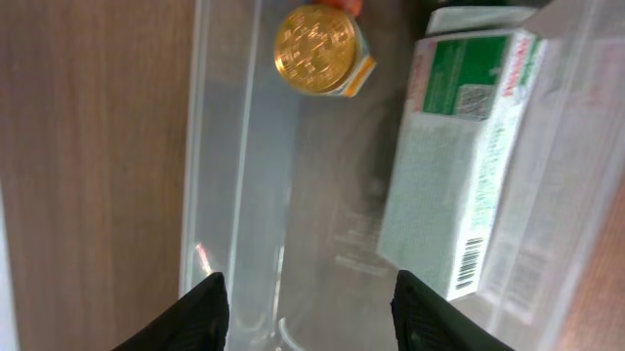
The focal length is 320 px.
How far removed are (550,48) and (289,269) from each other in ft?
0.69

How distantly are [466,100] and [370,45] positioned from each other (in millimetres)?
72

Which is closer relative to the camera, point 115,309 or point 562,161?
point 562,161

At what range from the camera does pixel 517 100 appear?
0.15 meters

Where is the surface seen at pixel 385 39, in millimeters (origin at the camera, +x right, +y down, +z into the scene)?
(42, -81, 186)

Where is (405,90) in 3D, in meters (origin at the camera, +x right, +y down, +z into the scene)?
(0.055, -0.051, 0.188)

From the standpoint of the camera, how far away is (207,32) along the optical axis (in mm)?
220

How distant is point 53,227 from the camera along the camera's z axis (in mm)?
311

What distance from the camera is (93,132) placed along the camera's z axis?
0.889 ft

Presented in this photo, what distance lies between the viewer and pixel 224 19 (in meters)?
0.21

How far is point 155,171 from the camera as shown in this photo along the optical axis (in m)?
0.26

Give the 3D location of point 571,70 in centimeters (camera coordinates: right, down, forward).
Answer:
(13.4, -5.5, 16.3)

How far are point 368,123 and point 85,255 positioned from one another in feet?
0.98

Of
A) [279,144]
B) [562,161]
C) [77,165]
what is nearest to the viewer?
[562,161]

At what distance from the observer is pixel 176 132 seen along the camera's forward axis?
0.24 meters

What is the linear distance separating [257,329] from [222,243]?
2.99 inches

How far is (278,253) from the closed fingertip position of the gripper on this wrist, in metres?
0.14

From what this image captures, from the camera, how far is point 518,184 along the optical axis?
0.18 meters

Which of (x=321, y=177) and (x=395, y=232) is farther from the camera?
(x=321, y=177)

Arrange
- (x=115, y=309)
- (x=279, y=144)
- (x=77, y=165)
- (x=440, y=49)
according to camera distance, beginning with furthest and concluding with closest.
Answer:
(x=115, y=309) > (x=77, y=165) > (x=279, y=144) > (x=440, y=49)

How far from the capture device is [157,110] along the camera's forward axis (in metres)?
0.25

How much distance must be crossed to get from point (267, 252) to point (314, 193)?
0.06 m

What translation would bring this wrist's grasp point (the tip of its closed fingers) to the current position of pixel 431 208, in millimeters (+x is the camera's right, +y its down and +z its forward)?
(62, -17, 68)

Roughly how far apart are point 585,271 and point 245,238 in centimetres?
21.6

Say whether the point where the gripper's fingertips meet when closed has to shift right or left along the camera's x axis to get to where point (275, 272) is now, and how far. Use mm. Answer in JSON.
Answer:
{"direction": "left", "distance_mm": 27}

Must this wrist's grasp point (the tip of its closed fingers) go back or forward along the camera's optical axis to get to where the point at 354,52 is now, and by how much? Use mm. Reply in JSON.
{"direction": "forward", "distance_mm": 50}

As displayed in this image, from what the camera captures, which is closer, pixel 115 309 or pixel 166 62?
pixel 166 62
